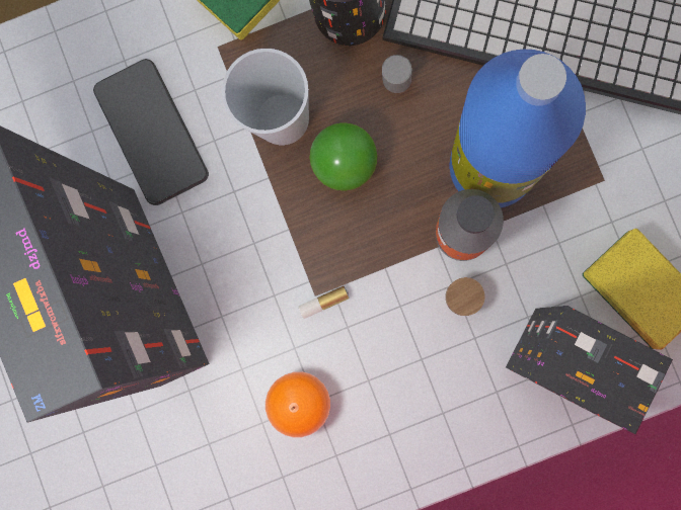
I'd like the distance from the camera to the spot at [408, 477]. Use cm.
82.7
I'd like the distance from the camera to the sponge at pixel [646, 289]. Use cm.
79.5
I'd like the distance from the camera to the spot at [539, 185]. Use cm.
83.7
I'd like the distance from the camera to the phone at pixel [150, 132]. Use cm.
86.6
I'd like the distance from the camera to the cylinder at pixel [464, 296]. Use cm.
81.1
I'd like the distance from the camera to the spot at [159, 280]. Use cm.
80.8
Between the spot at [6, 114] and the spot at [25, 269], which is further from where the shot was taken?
spot at [6, 114]
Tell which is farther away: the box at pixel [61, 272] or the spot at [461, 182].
spot at [461, 182]
